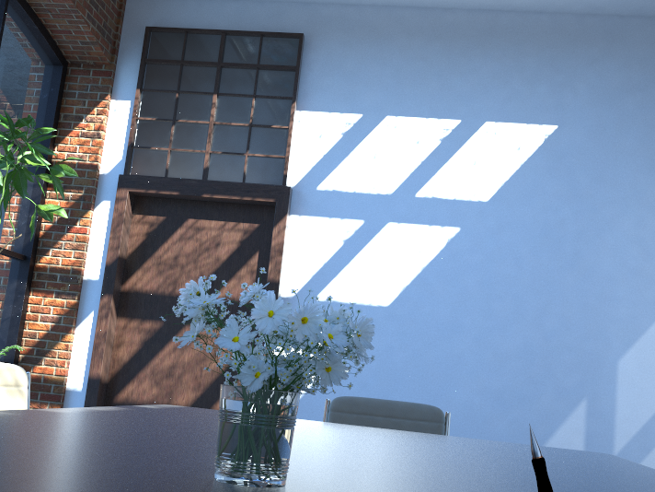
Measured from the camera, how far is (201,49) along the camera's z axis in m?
6.67

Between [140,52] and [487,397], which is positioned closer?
[487,397]

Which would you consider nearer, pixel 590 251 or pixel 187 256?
pixel 590 251

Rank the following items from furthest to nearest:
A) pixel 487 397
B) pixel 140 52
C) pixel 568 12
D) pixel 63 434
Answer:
1. pixel 140 52
2. pixel 568 12
3. pixel 487 397
4. pixel 63 434

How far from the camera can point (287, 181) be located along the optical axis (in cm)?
639

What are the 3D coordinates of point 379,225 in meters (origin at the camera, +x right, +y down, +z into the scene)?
(0.40, -0.16, 6.27)

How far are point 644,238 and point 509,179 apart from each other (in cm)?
107

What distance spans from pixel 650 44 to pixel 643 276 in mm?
1804

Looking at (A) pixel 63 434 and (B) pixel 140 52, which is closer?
(A) pixel 63 434

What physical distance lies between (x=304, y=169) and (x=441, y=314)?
1.55 m

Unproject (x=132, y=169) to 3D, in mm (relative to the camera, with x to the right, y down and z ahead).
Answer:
(-1570, -618, 6559)

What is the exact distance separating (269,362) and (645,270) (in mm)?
5319

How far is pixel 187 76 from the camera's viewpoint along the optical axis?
21.8ft

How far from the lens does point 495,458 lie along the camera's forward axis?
226 centimetres

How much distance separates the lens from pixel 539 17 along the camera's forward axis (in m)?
6.40

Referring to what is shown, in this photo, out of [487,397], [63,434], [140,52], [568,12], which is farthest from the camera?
[140,52]

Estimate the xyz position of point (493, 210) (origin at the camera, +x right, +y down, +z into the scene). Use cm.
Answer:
(126, -27, 617)

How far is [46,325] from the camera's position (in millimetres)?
6412

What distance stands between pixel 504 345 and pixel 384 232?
1234mm

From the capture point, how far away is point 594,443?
5783 millimetres

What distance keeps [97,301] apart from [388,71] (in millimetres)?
2942

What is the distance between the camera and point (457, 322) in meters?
6.06

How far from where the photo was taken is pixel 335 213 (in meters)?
6.33
